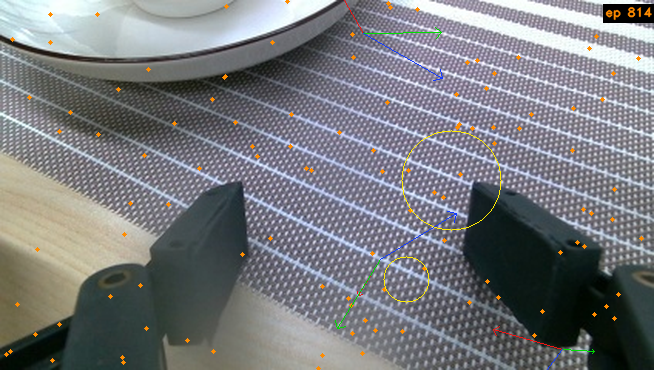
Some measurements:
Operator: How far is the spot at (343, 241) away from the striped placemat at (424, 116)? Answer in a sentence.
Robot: distance from the spot at (343, 241) to the striped placemat at (424, 116) is roughly 6.2 cm
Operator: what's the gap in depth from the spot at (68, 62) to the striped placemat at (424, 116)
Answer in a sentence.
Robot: The depth of the striped placemat at (424, 116) minus the depth of the spot at (68, 62) comes out to 2.9 cm.
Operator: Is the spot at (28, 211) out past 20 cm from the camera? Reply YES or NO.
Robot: NO
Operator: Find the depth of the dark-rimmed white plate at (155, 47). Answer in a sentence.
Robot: The image puts the dark-rimmed white plate at (155, 47) at a depth of 14.2 cm.
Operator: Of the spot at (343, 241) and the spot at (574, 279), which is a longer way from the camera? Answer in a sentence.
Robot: Seen from the camera, of the spot at (343, 241) and the spot at (574, 279) the further one is the spot at (343, 241).
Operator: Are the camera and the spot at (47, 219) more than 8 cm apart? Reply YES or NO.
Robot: YES
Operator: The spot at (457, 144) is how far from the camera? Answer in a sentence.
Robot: Seen from the camera, the spot at (457, 144) lies at a depth of 12.6 cm.
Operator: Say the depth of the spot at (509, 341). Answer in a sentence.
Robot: The estimated depth of the spot at (509, 341) from the camera is 9.2 cm.
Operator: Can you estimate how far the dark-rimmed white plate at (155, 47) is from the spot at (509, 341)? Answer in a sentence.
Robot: The real-world distance between the spot at (509, 341) and the dark-rimmed white plate at (155, 47) is approximately 16.9 cm.
